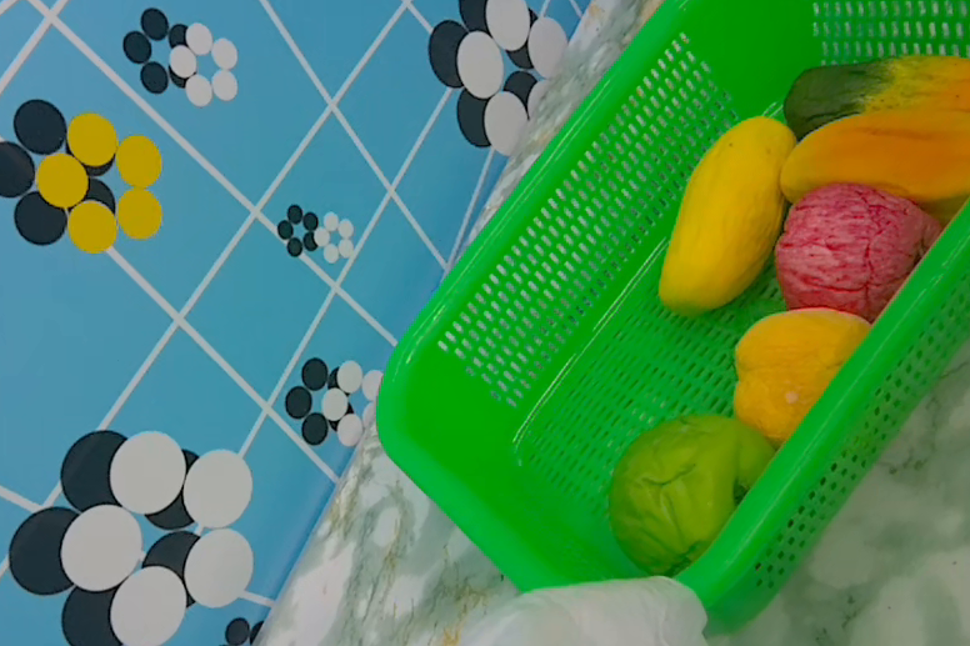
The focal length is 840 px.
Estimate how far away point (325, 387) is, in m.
0.683
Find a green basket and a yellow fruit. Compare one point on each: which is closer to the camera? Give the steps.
Green basket: at (544, 361), depth ~ 54.8 cm
Yellow fruit: at (728, 221), depth ~ 46.0 cm
Depths: 46.0 < 54.8
Answer: yellow fruit
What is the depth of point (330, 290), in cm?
68.1
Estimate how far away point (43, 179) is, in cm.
54.6
